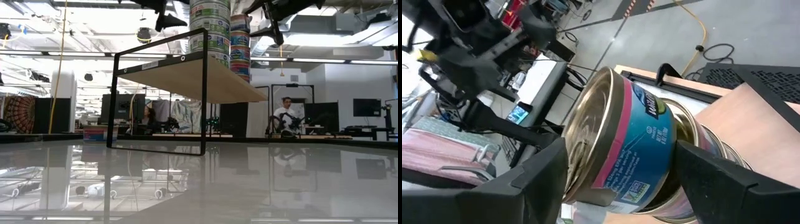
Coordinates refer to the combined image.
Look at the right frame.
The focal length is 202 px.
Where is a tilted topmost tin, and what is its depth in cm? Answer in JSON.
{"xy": [616, 143], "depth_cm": 9.3}
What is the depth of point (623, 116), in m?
0.096
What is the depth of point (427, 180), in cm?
258.4
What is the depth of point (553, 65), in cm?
108.2
